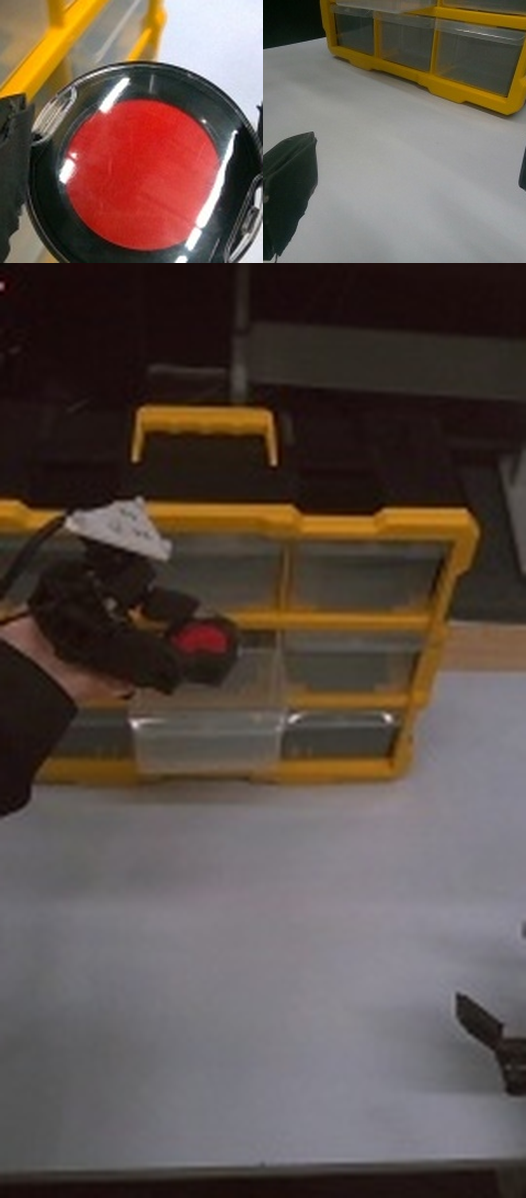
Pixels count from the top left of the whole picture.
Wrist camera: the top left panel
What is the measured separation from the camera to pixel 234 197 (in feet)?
0.287

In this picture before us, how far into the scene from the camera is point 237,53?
0.464 metres

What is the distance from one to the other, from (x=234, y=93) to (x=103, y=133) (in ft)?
1.186

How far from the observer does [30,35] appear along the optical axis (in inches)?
5.94

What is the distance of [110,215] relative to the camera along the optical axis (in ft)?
0.274

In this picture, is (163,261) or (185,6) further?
(185,6)

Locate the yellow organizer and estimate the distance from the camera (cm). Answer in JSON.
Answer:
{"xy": [53, 13], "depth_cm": 15.6}

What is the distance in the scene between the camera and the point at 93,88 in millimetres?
95

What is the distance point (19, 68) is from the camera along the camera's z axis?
0.150 meters

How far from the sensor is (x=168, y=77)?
9.8cm

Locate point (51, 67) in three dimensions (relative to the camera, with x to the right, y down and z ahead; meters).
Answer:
(-0.035, -0.028, 0.162)

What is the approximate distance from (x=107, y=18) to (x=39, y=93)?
57 mm

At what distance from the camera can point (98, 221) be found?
0.271 ft

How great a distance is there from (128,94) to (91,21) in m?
0.100

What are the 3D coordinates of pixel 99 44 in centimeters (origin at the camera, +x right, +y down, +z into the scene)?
(-1.6, -4.4, 18.9)

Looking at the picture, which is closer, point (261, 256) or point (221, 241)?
point (221, 241)

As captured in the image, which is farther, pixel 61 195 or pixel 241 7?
pixel 241 7

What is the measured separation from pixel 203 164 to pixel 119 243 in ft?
0.087
